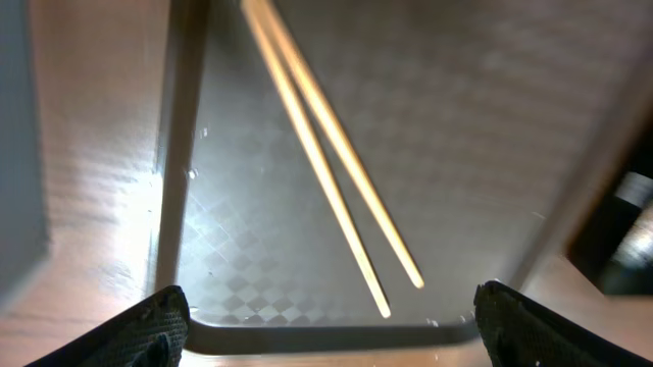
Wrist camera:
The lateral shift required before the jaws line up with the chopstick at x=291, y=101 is 0.02 meters left.
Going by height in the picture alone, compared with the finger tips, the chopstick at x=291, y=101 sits higher.
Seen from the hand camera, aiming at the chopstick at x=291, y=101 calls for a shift up.
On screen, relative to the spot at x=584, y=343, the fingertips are higher.
